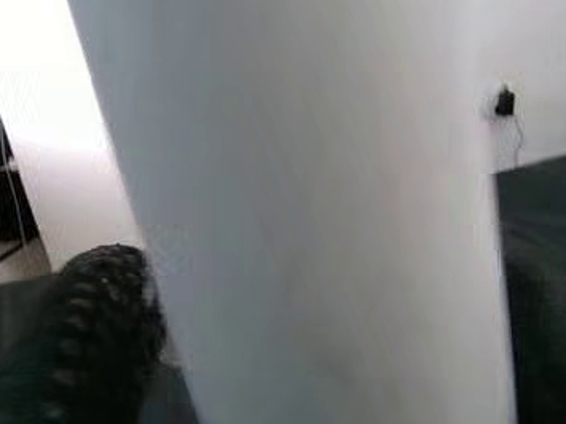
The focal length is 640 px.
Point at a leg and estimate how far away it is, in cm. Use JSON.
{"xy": [292, 187], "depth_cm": 5.5}
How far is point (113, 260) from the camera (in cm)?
8.5
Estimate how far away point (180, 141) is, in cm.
5.6
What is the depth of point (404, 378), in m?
0.058
